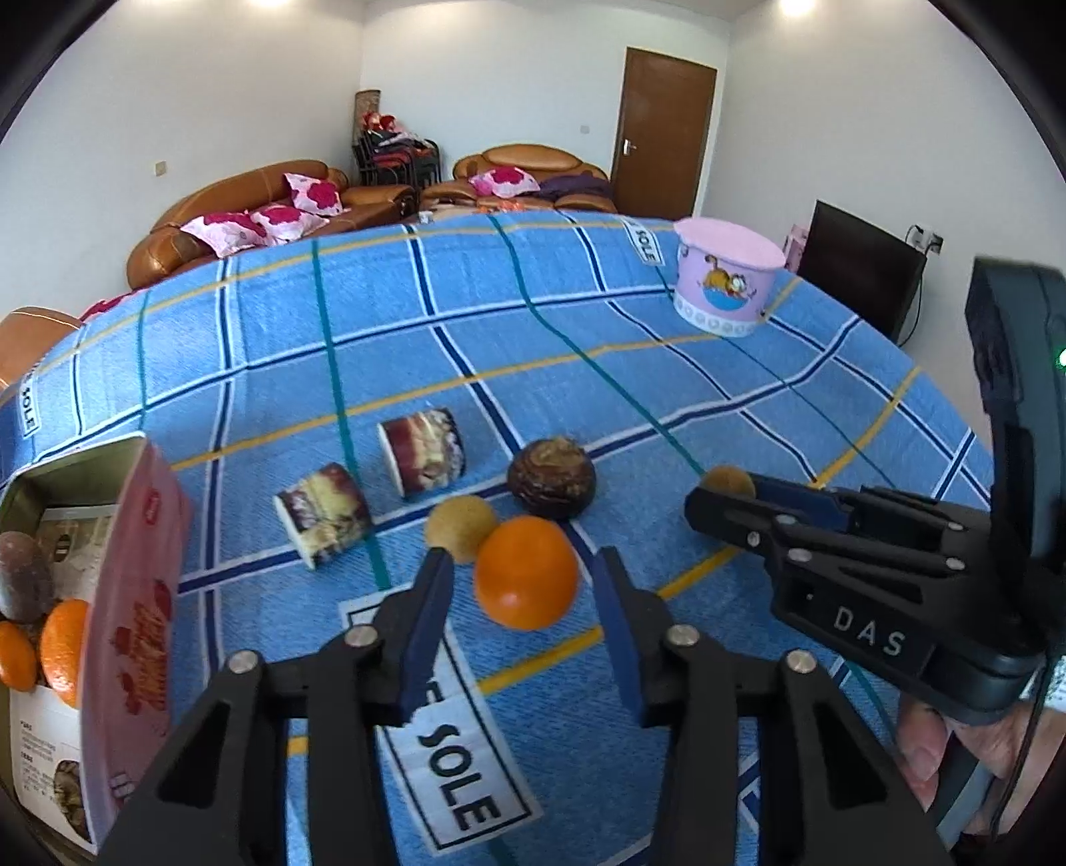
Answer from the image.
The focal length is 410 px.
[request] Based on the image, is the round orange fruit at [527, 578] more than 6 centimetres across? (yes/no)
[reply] No.
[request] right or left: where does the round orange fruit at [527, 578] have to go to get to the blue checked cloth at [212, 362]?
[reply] left
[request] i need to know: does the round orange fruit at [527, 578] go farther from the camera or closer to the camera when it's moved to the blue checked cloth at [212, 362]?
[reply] farther
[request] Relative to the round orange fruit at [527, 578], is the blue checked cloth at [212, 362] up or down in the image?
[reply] up
